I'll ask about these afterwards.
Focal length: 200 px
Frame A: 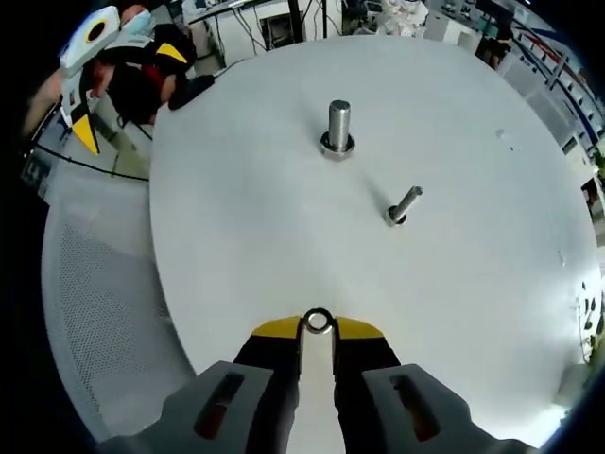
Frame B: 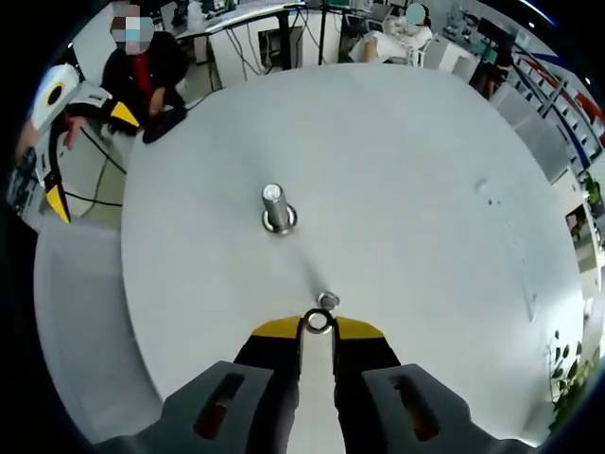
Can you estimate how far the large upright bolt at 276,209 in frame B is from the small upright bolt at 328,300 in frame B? 10.2 centimeters.
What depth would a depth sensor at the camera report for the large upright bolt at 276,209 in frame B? 17.1 centimeters.
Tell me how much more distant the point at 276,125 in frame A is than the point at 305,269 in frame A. 5.7 centimeters.
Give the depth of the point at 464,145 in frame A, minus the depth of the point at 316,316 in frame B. 7.6 centimeters.
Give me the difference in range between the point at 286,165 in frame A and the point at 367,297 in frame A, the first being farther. 4.7 centimeters.
